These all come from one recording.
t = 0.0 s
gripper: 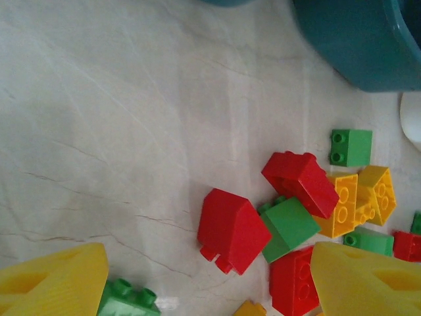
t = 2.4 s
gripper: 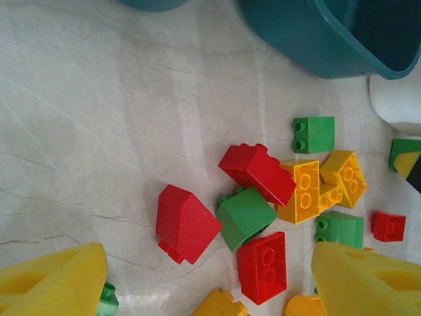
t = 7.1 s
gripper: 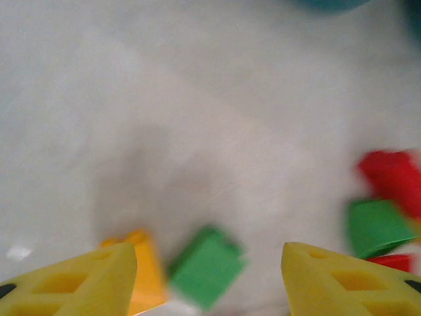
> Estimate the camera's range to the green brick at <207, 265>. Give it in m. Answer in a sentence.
The green brick at <207, 265> has a depth from the camera of 0.150 meters.
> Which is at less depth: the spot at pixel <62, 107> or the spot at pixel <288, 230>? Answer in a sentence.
Measured from the camera, the closer of the spot at pixel <62, 107> and the spot at pixel <288, 230> is the spot at pixel <62, 107>.
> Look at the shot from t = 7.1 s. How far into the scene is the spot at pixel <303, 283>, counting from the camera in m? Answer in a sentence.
The estimated depth of the spot at pixel <303, 283> from the camera is 0.074 meters.
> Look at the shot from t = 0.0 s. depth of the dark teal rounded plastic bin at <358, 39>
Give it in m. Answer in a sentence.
The dark teal rounded plastic bin at <358, 39> is at a depth of 0.162 meters.
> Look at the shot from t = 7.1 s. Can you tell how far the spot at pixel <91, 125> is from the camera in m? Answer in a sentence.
From the lens, the spot at pixel <91, 125> is about 0.146 meters away.
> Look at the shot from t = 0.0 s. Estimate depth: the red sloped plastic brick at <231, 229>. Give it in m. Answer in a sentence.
The camera is separated from the red sloped plastic brick at <231, 229> by 0.134 meters.
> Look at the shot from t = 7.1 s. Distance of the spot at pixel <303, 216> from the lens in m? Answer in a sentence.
The camera depth at the spot at pixel <303, 216> is 0.181 meters.
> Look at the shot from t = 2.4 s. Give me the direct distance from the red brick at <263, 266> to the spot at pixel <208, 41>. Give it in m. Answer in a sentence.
distance from the red brick at <263, 266> to the spot at pixel <208, 41> is roughly 0.167 meters
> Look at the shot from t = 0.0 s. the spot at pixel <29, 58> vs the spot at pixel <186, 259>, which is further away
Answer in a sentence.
As for the spot at pixel <29, 58> and the spot at pixel <186, 259>, the farther away is the spot at pixel <186, 259>.
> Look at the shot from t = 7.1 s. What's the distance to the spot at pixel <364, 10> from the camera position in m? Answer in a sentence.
Relative to the camera, the spot at pixel <364, 10> sits at a depth of 0.183 meters.
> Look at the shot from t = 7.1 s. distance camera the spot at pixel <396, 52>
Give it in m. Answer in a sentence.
The spot at pixel <396, 52> is at a depth of 0.191 meters.
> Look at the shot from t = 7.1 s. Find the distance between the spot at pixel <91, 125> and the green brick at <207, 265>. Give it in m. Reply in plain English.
Straight-line distance, the spot at pixel <91, 125> to the green brick at <207, 265>: 0.104 meters.
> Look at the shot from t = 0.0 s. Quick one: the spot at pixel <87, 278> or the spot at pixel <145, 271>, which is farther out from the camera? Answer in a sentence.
Comparing the spot at pixel <145, 271> with the spot at pixel <87, 278>, the object at greater depth is the spot at pixel <145, 271>.
